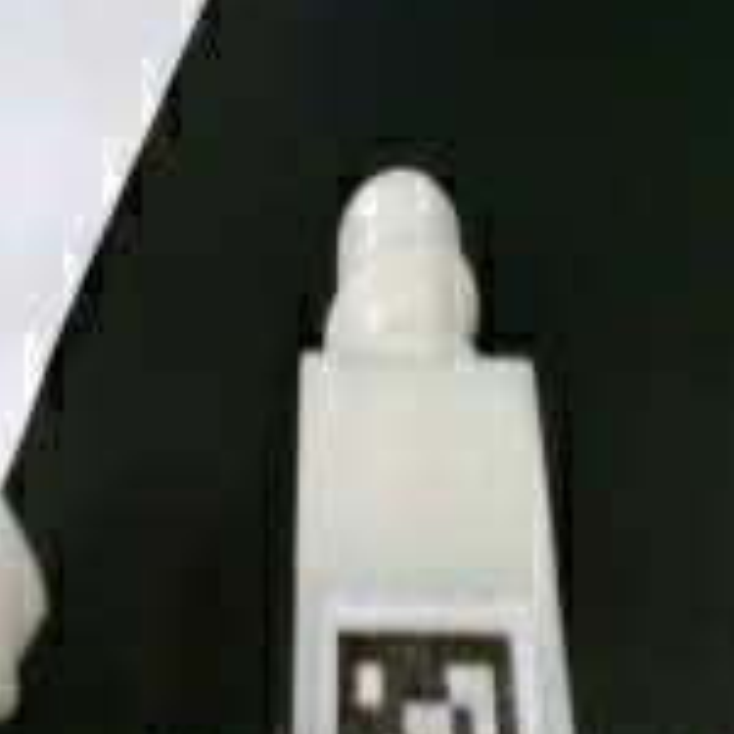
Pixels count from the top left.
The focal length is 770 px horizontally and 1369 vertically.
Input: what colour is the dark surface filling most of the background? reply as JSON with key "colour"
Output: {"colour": "black"}
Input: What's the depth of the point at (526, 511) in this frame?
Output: 8.8 cm
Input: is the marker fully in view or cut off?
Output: cut off
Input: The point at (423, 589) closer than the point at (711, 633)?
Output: yes
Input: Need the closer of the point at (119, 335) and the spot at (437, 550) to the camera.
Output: the spot at (437, 550)
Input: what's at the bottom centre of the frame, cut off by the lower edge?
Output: a square black-and-white marker
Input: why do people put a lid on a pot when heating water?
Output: It traps heat so the water boils faster.
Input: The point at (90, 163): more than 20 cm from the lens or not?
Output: no
